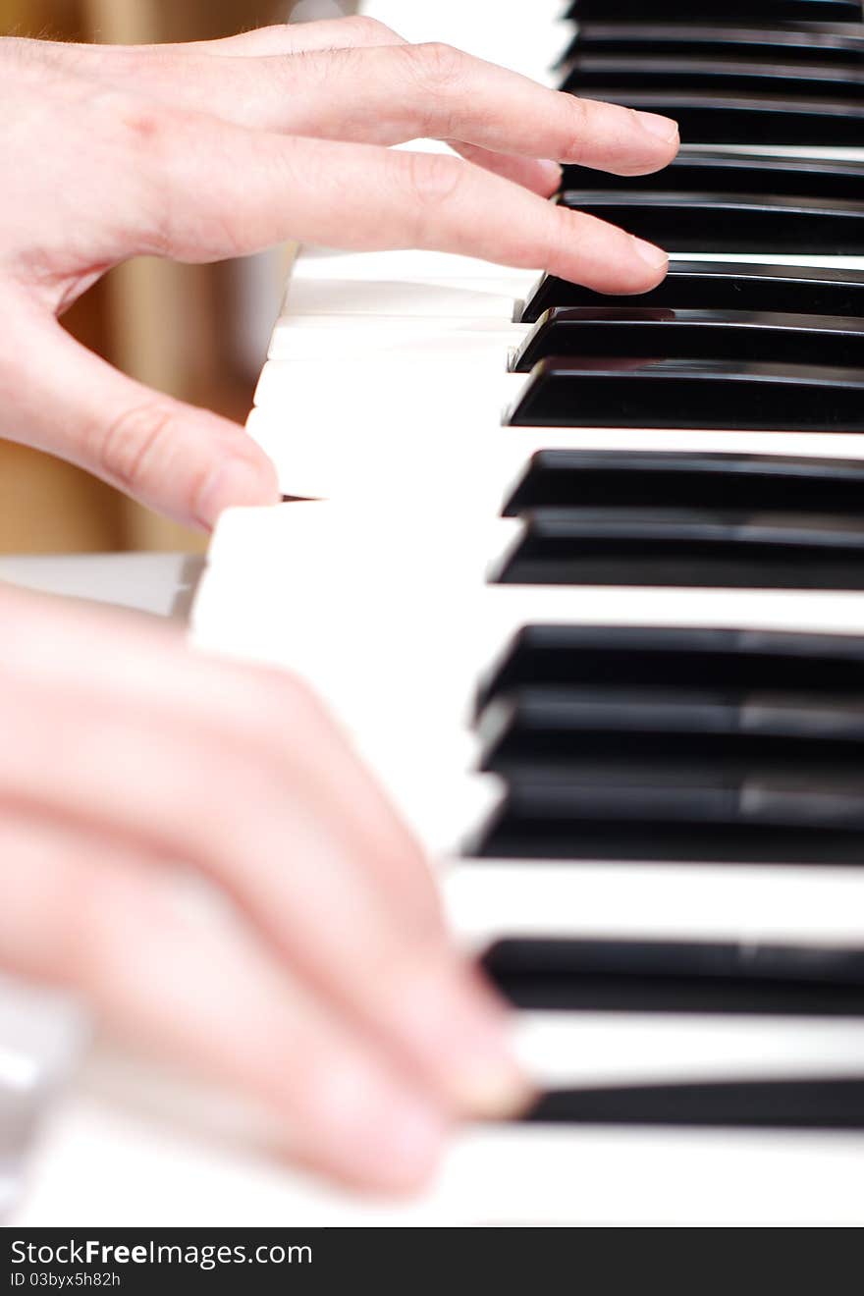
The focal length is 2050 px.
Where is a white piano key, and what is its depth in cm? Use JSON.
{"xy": [405, 286], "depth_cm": 40.4}
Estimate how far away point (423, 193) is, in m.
0.375
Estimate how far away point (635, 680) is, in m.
0.298
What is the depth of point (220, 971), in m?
0.239
